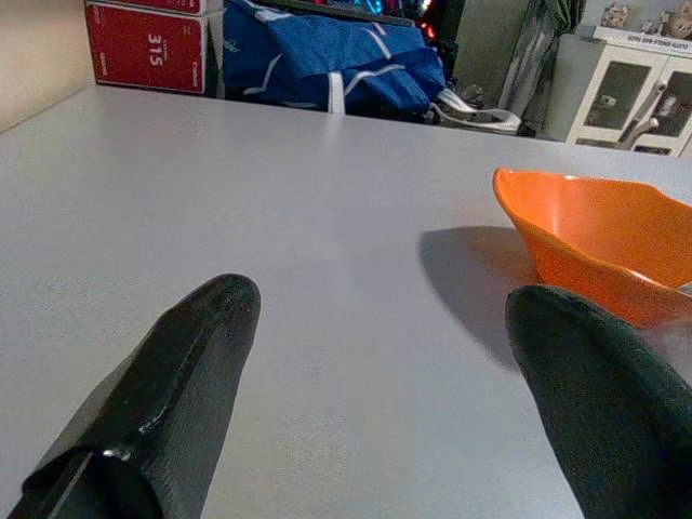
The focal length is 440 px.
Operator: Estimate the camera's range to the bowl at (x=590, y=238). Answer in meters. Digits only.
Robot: 0.359
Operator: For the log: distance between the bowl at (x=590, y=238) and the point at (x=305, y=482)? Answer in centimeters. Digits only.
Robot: 30.8
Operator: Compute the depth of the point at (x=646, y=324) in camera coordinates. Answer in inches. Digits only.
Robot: 10.6
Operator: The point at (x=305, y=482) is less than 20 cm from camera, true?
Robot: Yes
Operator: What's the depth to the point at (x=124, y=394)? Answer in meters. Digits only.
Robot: 0.060
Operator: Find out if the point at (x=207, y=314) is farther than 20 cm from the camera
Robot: No
